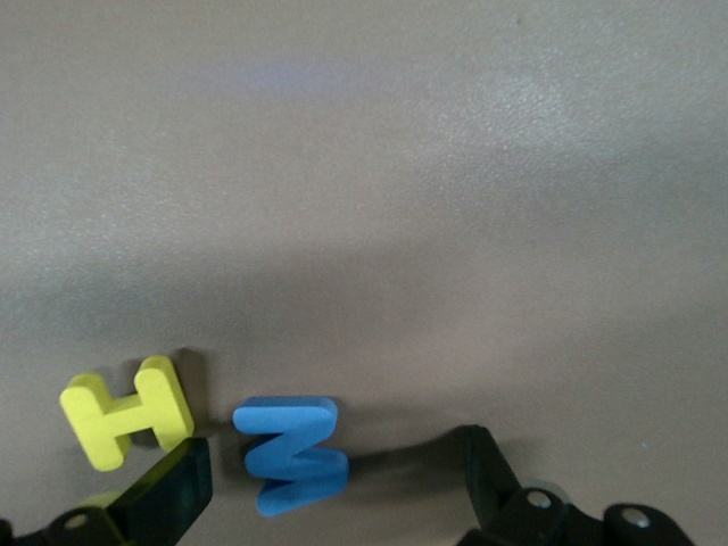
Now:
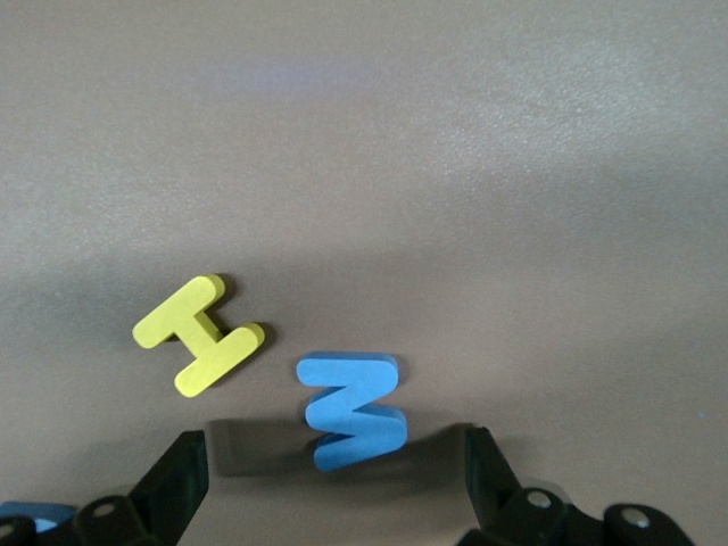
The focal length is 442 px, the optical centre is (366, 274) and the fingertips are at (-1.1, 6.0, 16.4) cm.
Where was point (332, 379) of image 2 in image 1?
[269, 426]
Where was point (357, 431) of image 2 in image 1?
[297, 477]
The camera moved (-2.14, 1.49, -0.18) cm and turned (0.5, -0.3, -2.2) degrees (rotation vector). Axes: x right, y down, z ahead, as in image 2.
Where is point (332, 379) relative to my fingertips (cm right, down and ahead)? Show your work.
Same point in image 1: (269, 426)
Lens distortion: small
With the camera's turn undone = (269, 426) rotated by (-0.5, 0.3, 2.2) degrees = (265, 426)
Shift in x = 265 - 332 = -67 px
Pixels from centre = 265 - 366 = -101 px
Depth = (focal length · move right - pixels from centre · move ahead) / shift = (442 · (-2.14) - (-101) · (-0.18)) / (-67) = (-945.88 - 18.18) / (-67) = -964.06 / (-67) = 14.4 cm
Right of the camera = (x - centre x) · depth / focal length = (332 - 366) · 14.4 / 442 = -1.1 cm
Down from the camera = (y - centre y) · depth / focal length = (379 - 274) · 14.4 / 442 = 3.4 cm
From the fingertips = (right, down, depth) - fingertips = (-1.1, 3.4, 14.4) - (-1.1, 6.0, 16.4) = (0.0, -2.6, -2.0) cm
If I closed now, would that point be between the fingertips? no
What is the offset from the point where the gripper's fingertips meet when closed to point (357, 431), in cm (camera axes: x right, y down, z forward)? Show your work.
Same point in image 1: (297, 477)
Lens distortion: small
With the camera's turn undone = (297, 477) rotated by (-0.5, 0.3, 2.2) degrees = (291, 479)
Shift in x = 291 - 357 = -66 px
Pixels from centre = 291 - 366 = -75 px
Depth = (focal length · move right - pixels from centre · move ahead) / shift = (442 · (-2.14) - (-75) · (-0.18)) / (-66) = (-945.88 - 13.5) / (-66) = -959.38 / (-66) = 14.5 cm
Right of the camera = (x - centre x) · depth / focal length = (357 - 366) · 14.5 / 442 = -0.3 cm
Down from the camera = (y - centre y) · depth / focal length = (431 - 274) · 14.5 / 442 = 5.2 cm
From the fingertips = (right, down, depth) - fingertips = (-0.3, 5.2, 14.5) - (-1.1, 6.0, 16.4) = (0.8, -0.8, -1.9) cm
If I closed now, would that point be between the fingertips? yes
